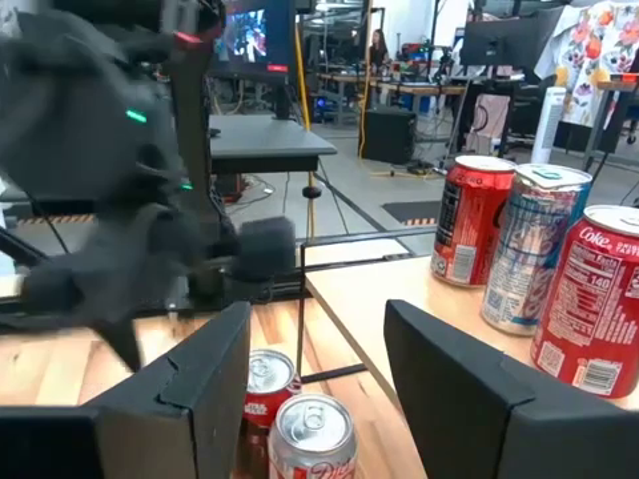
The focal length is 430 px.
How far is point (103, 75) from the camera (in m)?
0.19
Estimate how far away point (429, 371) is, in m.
0.08
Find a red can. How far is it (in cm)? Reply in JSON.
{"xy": [626, 254], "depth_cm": 25.0}
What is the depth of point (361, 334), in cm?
36.3
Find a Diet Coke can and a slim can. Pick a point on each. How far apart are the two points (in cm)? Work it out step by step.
Diet Coke can: at (313, 437), depth ≈ 29.7 cm
Slim can: at (549, 193), depth ≈ 31.4 cm
Gap in the image plane ≈ 24.4 cm
Depth gap = 31.4 - 29.7 = 1.7 cm
Total distance = √(gap in the image plane² + depth gap²) = √(24.4² + 1.7²) = 24.5 cm
